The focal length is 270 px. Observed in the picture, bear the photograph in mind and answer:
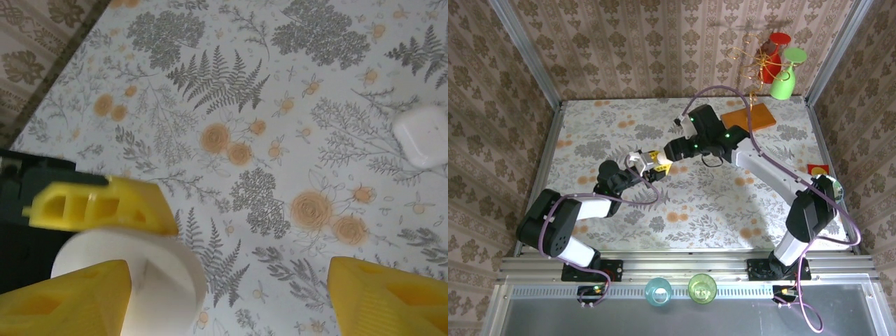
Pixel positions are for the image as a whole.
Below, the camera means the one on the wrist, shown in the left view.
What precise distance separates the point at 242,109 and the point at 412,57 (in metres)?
0.20

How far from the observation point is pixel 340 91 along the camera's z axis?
0.31 meters

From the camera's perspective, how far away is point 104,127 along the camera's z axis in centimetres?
43.0

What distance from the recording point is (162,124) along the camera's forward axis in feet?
1.28

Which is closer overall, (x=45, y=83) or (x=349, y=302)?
(x=349, y=302)

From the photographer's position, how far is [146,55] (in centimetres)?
43.7

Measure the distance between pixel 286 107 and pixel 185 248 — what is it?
259 mm

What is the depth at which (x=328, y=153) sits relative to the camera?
298mm

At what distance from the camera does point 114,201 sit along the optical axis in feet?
0.40

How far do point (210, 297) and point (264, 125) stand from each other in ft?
0.68

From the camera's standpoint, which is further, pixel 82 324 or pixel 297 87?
pixel 297 87

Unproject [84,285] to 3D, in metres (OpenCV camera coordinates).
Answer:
(-0.038, 0.031, 0.072)

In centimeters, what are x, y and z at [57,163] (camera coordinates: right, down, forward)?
(-9.6, -0.2, 15.4)

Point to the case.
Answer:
(133, 280)

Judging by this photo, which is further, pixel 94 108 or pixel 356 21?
pixel 94 108

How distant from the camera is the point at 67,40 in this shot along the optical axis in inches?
22.08

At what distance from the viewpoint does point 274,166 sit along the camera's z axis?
0.32 m

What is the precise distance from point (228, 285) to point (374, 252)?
0.500 ft
